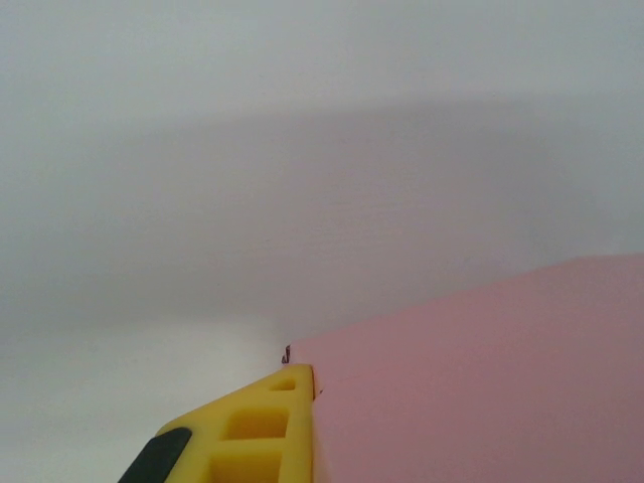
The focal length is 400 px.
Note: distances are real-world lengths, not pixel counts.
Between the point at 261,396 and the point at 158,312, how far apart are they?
0.481 feet

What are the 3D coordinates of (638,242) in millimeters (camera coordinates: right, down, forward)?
(199, 0, 243)

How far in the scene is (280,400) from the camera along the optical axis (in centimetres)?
7.4

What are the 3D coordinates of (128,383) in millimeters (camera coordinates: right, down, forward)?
(-94, 70, 193)

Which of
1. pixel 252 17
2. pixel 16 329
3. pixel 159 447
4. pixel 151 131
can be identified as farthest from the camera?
pixel 252 17

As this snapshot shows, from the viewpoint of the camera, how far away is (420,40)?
0.866ft

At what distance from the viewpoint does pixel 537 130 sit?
0.839ft

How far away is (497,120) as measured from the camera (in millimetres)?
255

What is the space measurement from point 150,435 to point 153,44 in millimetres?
222

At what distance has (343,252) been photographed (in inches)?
8.73

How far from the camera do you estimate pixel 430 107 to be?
25.1 cm

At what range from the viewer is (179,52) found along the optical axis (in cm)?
24.2

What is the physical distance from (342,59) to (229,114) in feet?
0.269

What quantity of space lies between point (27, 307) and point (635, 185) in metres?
0.363

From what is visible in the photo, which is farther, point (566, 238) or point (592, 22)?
point (592, 22)

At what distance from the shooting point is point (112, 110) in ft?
0.748

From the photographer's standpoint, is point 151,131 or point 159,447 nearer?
point 159,447

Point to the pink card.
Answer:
(483, 383)
